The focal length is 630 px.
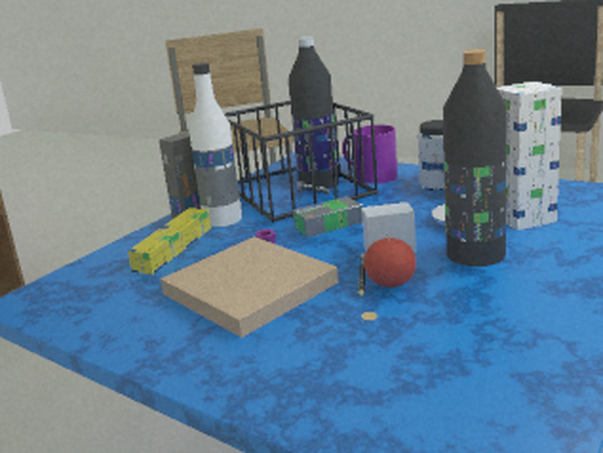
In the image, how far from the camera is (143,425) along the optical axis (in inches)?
66.23

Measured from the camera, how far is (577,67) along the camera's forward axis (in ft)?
8.307

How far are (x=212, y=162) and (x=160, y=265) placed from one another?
0.217 metres

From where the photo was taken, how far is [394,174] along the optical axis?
4.412 ft

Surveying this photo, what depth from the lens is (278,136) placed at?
1135mm

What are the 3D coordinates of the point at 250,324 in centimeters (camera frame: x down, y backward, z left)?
(12.8, -84.1, 6.8)

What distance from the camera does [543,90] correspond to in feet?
3.228

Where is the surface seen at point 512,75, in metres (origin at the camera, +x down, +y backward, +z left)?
(-0.638, -2.667, -0.888)

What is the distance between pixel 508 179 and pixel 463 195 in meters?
0.172

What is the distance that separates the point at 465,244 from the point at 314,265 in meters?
0.224

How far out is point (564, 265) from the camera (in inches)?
36.97

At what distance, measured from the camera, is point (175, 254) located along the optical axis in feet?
3.571

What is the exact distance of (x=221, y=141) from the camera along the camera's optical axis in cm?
114.0

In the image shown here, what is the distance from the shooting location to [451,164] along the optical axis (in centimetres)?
91.9

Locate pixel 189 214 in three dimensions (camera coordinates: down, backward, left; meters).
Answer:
(-0.023, -1.163, 0.207)

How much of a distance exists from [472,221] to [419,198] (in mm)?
306

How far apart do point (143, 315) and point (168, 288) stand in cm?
5.5
